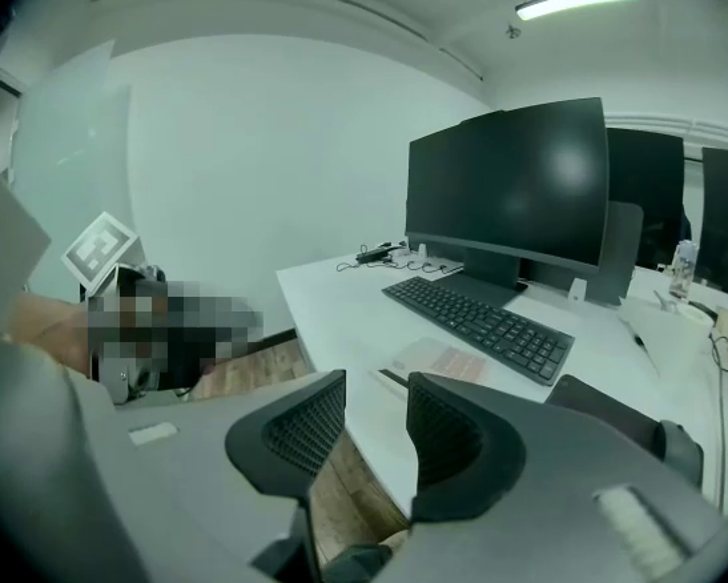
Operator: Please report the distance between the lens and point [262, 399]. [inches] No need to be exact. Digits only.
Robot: 3
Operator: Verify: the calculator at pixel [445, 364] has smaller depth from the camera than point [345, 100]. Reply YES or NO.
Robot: YES.
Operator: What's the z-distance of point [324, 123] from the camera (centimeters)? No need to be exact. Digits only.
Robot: 121
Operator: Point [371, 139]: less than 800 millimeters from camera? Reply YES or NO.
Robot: NO.
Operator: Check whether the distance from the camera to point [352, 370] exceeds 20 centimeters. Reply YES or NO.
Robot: YES.
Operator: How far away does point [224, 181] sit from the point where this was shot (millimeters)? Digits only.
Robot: 1084
